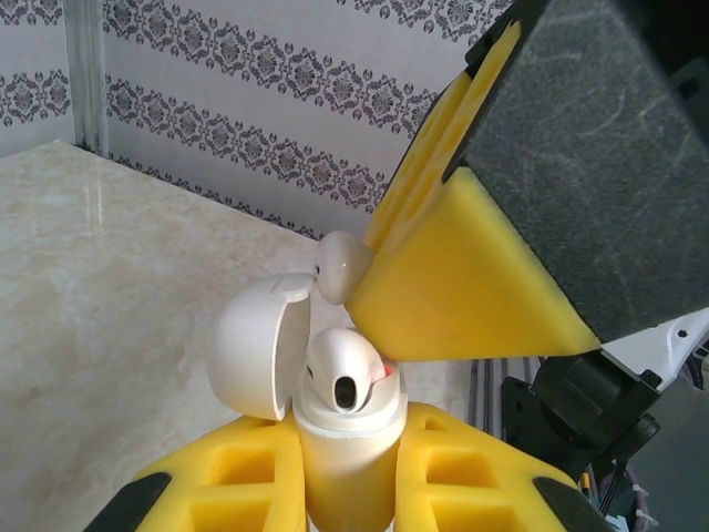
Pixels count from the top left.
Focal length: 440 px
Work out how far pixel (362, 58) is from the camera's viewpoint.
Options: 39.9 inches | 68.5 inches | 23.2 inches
23.2 inches
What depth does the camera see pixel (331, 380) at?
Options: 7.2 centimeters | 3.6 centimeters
7.2 centimeters
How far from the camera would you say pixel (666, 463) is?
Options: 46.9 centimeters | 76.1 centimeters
46.9 centimeters
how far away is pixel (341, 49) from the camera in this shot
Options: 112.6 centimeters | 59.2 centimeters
59.2 centimeters
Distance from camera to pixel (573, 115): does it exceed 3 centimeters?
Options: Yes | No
Yes
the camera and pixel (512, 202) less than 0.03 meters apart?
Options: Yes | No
No
